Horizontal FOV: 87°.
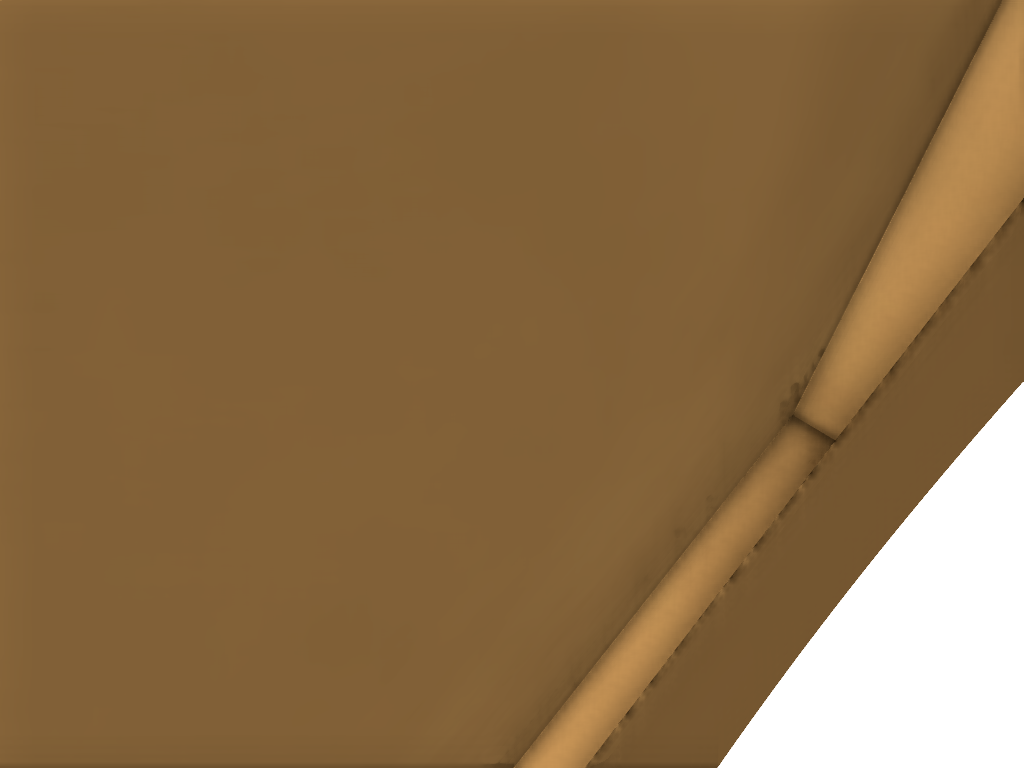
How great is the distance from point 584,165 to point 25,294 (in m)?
0.11

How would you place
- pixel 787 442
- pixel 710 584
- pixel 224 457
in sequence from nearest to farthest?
1. pixel 224 457
2. pixel 710 584
3. pixel 787 442

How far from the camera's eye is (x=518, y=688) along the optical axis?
1.561 feet

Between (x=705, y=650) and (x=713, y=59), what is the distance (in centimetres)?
14.7

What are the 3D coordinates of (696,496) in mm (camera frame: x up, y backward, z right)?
(-133, -633, 218)

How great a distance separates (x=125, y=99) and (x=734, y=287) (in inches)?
10.48

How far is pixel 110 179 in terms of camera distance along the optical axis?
0.211ft

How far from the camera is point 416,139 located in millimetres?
92

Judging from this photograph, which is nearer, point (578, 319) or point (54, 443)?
point (54, 443)

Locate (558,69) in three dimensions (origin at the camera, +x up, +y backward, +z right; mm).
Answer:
(62, -106, 9)

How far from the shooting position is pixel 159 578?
104 mm

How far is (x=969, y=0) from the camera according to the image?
29.5 centimetres

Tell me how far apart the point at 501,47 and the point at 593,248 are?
0.07 meters

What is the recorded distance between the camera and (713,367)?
1.108ft

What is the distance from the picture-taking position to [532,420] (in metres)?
0.19

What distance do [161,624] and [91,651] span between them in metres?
0.01

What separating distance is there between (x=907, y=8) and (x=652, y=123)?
0.19m

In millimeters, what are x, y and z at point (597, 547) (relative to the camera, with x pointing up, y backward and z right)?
(-118, -386, 62)

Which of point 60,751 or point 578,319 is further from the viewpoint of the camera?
point 578,319

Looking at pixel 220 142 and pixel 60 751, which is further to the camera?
pixel 60 751

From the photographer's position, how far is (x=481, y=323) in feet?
0.44

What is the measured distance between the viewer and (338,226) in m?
0.09

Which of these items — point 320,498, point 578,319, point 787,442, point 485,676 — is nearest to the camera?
point 320,498
